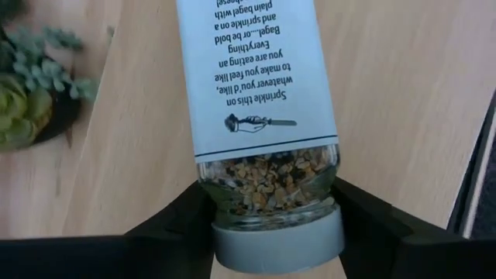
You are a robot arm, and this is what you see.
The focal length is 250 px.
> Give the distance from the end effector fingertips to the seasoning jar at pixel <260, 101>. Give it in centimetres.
4.7
